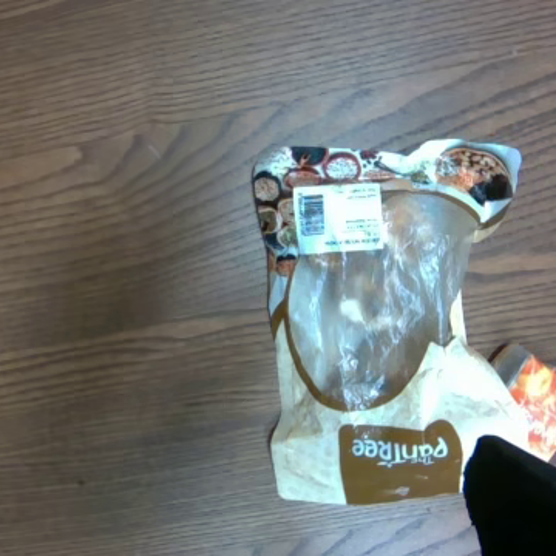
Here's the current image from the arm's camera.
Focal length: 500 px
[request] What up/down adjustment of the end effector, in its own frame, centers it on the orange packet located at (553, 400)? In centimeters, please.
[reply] It's 12.2cm down in the gripper's frame.
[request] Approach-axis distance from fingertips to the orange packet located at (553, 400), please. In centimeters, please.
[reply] I'd say 16.3cm.
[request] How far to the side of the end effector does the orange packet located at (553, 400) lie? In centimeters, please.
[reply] Should be 19.6cm to the right.
